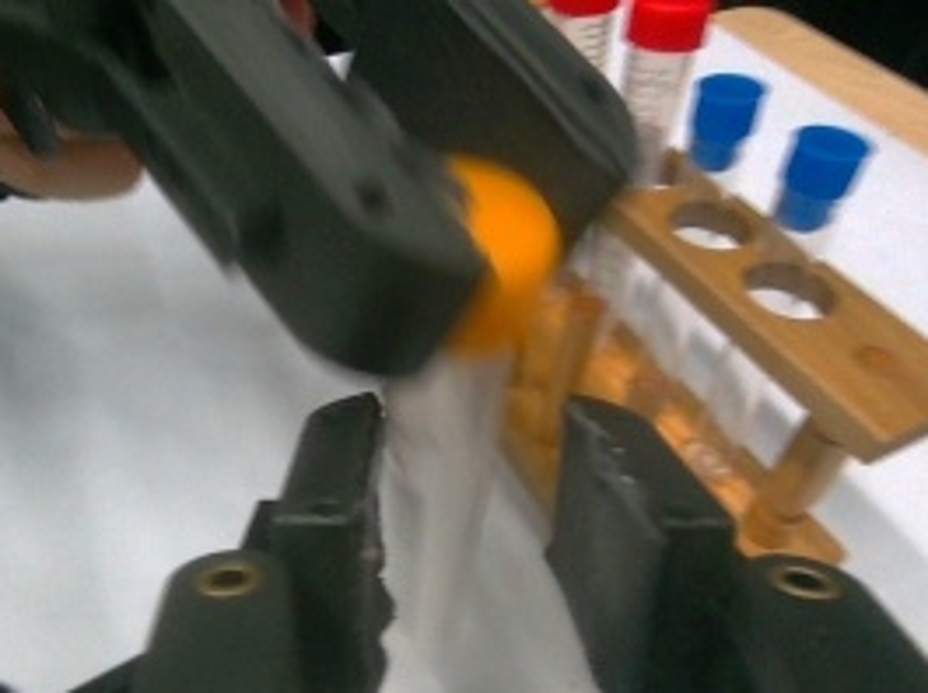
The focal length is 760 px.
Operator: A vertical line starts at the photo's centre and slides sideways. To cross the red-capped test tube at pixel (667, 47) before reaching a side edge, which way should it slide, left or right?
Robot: right
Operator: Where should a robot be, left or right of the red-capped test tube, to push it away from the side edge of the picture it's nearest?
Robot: right
